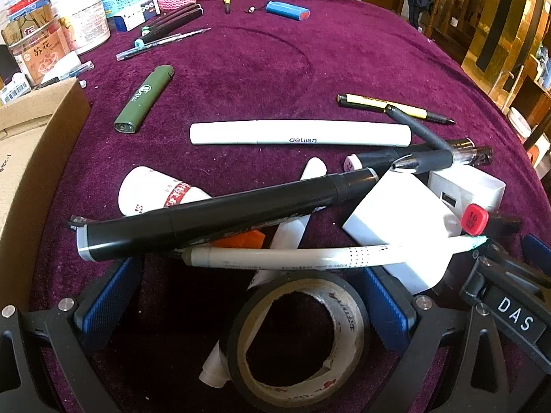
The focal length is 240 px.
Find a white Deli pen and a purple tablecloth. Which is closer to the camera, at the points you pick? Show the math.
White Deli pen: at (298, 133), depth ≈ 14.5 cm
Purple tablecloth: at (325, 52), depth ≈ 24.3 cm
Comparison: 14.5 < 24.3
Closer to the camera: white Deli pen
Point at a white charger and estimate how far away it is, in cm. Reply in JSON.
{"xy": [400, 222], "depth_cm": 9.4}
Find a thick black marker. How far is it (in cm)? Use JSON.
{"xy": [223, 218], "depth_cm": 8.6}
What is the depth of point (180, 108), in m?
0.178
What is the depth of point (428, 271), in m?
0.080
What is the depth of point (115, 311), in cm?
7.6
